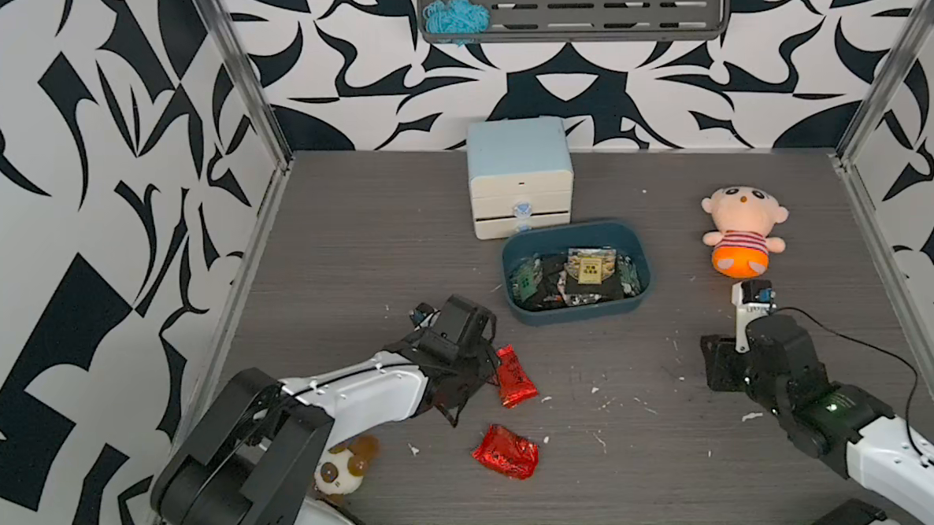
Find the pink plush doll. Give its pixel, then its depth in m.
(743, 242), 1.014 m
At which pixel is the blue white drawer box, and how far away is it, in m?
(522, 173), 0.984 m
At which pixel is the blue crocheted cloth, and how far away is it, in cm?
(458, 18), 92.5 cm
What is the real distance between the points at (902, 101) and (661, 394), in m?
0.71
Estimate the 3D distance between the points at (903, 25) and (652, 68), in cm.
43.5
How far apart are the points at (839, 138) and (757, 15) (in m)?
0.38
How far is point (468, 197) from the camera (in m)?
1.00
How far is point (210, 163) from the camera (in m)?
1.02
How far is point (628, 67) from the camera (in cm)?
111.8
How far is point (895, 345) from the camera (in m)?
0.97
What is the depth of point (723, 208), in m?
1.05
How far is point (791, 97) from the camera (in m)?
1.17
